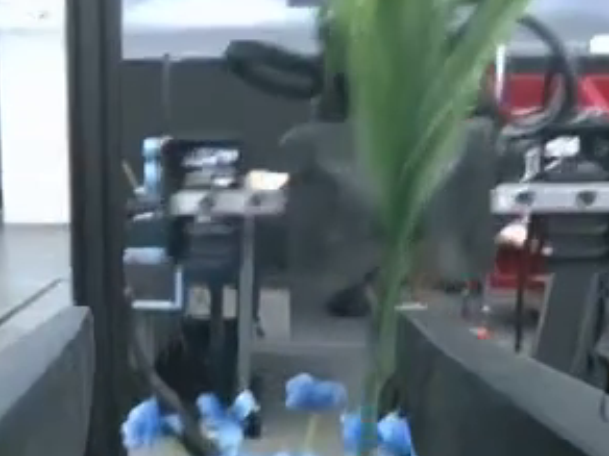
Q1. Need depth of pixel (489, 396) from the camera.
A1. 0.3 feet

Q2. Estimate the distance from the camera to pixel (472, 415).
A2. 0.3 feet

Q3. Is the gap between the camera and pixel (607, 375) smaller than 17 feet? (Y/N)
A3. Y

Q4. pixel (40, 94) or pixel (284, 319) nearer to camera
A4. pixel (284, 319)

Q5. What's the camera depth reading for pixel (188, 377)?
A5. 9.2 feet

Q6. Straight-line distance, pixel (284, 319) to pixel (489, 396)?
A6. 10.0 feet

